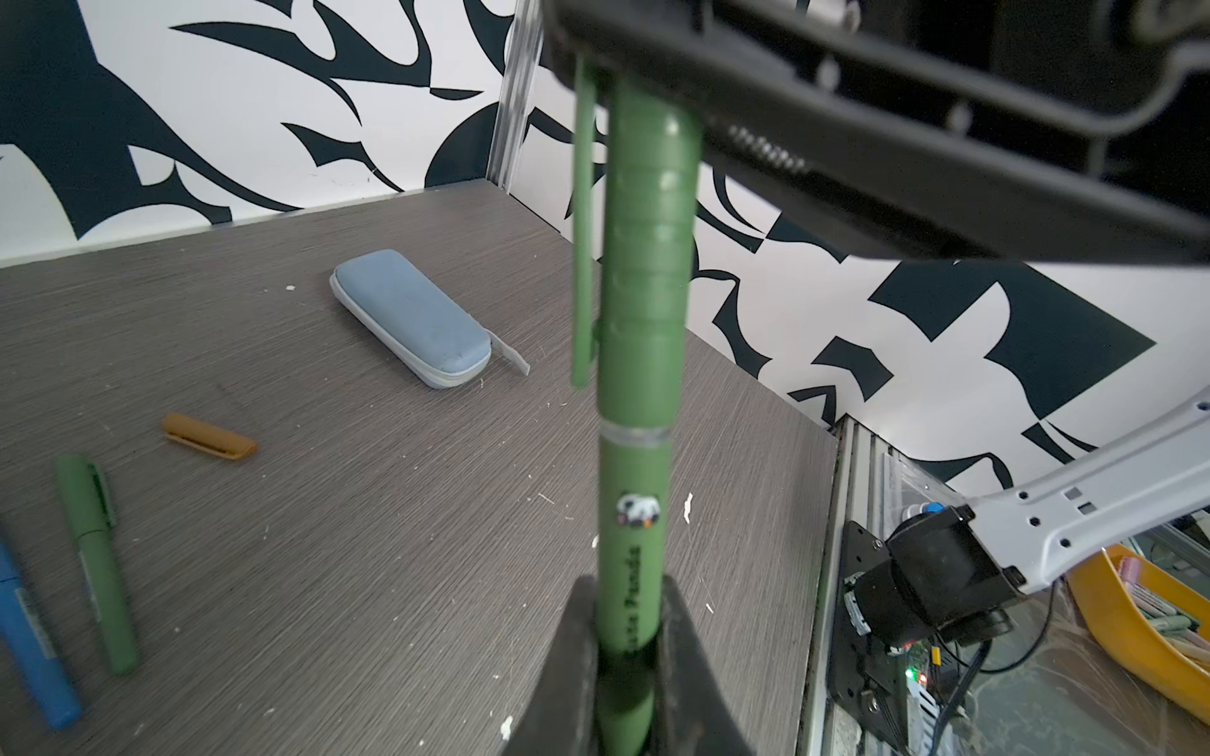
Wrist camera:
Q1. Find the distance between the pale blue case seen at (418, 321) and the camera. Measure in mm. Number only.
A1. 412

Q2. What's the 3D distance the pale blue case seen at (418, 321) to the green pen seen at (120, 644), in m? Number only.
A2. 0.27

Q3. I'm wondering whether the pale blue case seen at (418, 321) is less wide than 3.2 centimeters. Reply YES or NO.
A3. NO.

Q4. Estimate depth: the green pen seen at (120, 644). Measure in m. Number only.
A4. 0.22

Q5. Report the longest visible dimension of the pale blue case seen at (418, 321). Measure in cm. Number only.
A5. 18

